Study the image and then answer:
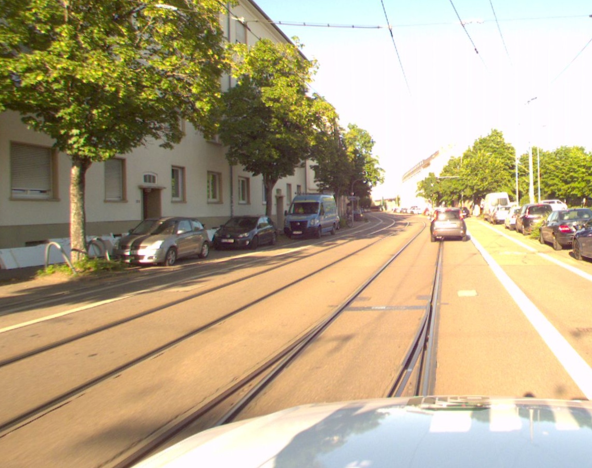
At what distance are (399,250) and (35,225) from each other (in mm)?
11251

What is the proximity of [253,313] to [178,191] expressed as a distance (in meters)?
18.4

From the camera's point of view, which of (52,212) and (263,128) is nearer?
(52,212)

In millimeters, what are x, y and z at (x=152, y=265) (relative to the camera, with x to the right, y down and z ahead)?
(-3952, 871, 17075)

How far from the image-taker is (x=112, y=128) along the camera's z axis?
1434cm

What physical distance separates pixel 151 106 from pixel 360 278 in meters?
7.45

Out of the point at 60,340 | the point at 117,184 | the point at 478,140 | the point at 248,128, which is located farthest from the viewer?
the point at 478,140

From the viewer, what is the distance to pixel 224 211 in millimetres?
30148

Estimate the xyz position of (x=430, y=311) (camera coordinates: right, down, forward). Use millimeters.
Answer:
(2136, 1215, 7752)

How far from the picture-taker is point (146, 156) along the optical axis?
23.2m

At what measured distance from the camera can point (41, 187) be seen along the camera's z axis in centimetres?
1835

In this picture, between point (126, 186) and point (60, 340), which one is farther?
point (126, 186)

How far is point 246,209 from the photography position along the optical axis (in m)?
32.8

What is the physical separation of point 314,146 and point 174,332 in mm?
21723

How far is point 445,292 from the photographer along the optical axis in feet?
29.2

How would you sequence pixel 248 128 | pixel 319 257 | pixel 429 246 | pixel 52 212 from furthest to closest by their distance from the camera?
pixel 248 128, pixel 429 246, pixel 52 212, pixel 319 257

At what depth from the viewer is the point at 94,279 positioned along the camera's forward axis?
14.4m

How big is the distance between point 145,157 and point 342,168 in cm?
2208

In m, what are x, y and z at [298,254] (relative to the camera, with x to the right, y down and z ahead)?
(0.29, 0.73, 19.60)

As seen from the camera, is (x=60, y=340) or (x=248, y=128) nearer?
(x=60, y=340)

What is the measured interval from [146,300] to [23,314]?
1803 millimetres

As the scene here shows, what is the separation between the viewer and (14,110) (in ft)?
48.0

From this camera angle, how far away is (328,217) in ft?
104
